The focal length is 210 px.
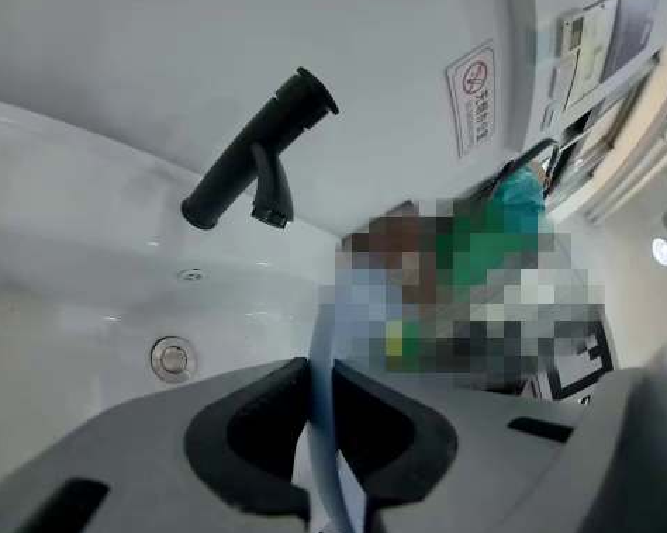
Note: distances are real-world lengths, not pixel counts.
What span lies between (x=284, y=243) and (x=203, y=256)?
147 mm

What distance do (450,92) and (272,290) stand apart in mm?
455

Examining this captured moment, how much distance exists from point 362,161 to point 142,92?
0.340m

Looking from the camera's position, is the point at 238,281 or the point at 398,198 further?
the point at 398,198

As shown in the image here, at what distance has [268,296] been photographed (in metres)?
0.335

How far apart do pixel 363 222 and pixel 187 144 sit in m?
0.433

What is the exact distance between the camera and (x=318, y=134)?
27.9 cm

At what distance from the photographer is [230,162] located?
16.6cm

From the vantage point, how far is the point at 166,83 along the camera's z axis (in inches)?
5.32

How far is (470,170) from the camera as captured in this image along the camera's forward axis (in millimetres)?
505

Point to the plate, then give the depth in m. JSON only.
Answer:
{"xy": [322, 419], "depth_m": 0.092}

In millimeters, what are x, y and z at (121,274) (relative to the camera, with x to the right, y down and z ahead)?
(-207, 11, 152)

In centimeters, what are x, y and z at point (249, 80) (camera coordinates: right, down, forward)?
(-9.0, -20.9, 17.8)

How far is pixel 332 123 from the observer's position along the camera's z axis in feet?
0.886

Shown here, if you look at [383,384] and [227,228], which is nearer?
[383,384]

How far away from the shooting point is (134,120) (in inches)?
5.83

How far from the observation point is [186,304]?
243 mm

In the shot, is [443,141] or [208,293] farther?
[443,141]
